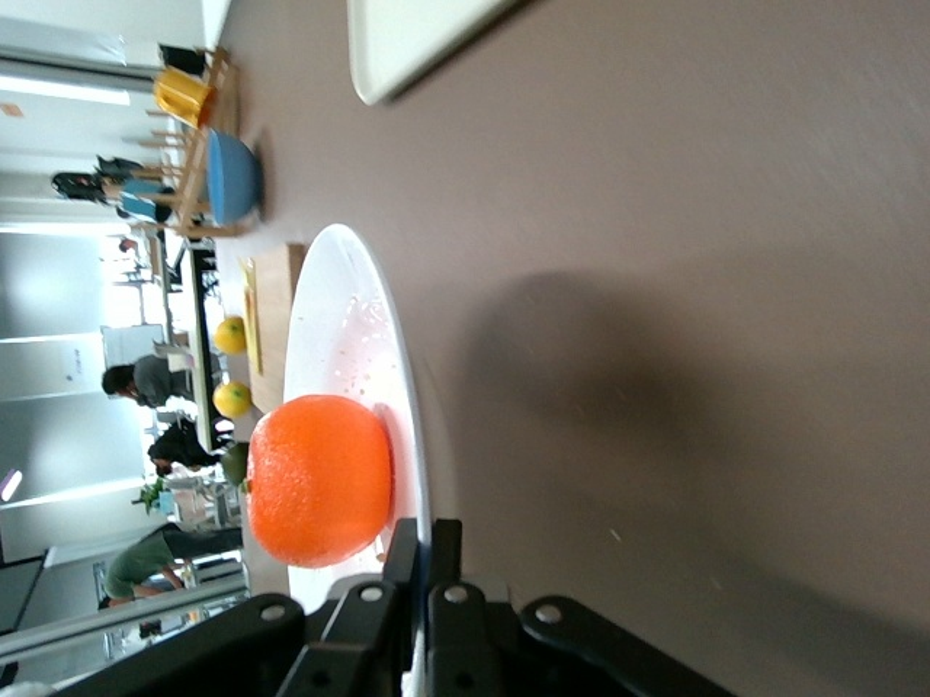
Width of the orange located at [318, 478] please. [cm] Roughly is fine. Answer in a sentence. The width across the orange located at [318, 478] works out to 6 cm.
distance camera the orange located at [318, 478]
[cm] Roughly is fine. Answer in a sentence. Measured from the camera, the orange located at [318, 478] is 20 cm away.
